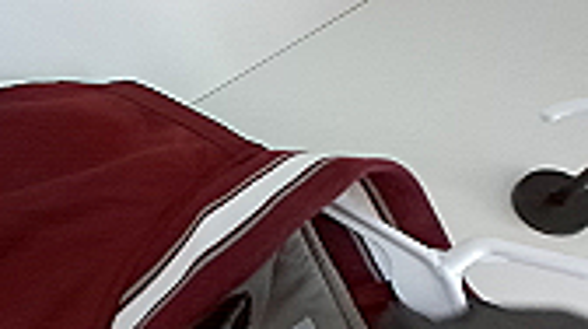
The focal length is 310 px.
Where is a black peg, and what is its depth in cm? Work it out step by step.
Position in the image: (551, 190)
Edges: (549, 169), (549, 232)
Apparent size = 232 - 169 = 63 px
Actual size: about 4.2 cm
Distance = focal length * actual size / apparent size = 310 * 4.2 / 63 = 20.7 cm
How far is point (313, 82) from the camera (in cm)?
28.6
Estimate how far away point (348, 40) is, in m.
0.300
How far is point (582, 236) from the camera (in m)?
0.192
